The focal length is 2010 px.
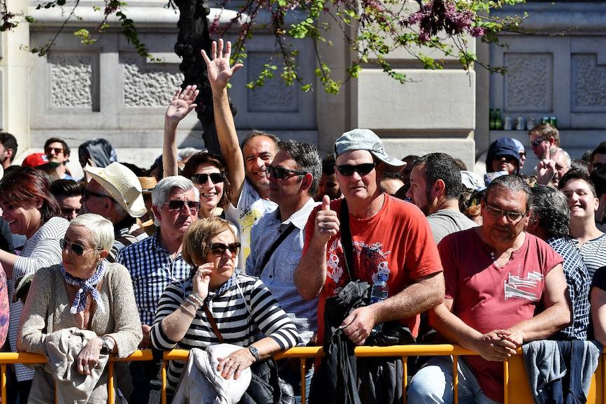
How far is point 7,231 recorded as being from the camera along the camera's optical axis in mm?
11212

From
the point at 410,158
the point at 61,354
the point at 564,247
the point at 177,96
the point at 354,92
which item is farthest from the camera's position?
the point at 354,92

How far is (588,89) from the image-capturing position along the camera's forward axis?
24.0 m

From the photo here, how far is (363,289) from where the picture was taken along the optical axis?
9.66 metres

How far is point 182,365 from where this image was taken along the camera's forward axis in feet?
31.5

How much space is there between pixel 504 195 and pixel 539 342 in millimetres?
915

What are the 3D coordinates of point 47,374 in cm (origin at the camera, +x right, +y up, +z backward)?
(-122, -82, -956)

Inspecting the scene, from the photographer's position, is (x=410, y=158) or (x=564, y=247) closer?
(x=564, y=247)

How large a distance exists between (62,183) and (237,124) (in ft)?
29.8

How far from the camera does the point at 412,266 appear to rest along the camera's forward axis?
9.85 metres

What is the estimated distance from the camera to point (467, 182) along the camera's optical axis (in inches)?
611

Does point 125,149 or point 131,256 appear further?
point 125,149

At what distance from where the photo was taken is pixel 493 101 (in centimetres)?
2400

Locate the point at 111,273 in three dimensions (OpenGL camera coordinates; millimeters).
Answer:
(-927, -347, -9711)

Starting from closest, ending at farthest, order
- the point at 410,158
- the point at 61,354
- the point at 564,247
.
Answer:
the point at 61,354 → the point at 564,247 → the point at 410,158

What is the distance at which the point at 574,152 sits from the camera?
23655 mm

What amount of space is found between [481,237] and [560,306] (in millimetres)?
649

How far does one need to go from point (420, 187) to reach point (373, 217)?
2.62m

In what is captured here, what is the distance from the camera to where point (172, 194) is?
10.9m

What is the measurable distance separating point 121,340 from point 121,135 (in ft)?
44.2

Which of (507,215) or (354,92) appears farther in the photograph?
(354,92)

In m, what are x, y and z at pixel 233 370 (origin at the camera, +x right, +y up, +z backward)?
(-0.31, -0.76, -9.04)

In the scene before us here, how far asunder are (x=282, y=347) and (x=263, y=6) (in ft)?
30.7
